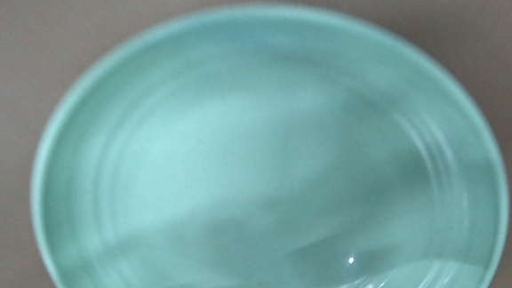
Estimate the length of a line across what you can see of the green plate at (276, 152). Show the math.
Real size ≈ 18.0 cm
Edge pixels: (34, 171), (507, 189)
Size in the image = sqrt((507 - 34)^2 + (189 - 171)^2) = 473 px
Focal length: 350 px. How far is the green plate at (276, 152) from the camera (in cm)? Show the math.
Distance from the camera = focal length * real size / size in the image = 350 * 18.0 / 473 = 13.3 cm
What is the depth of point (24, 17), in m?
0.129
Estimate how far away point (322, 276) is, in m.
0.177
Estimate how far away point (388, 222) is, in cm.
16.3
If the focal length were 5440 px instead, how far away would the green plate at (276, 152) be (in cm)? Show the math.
Distance from the camera = focal length * real size / size in the image = 5440 * 18.0 / 473 = 207.0 cm
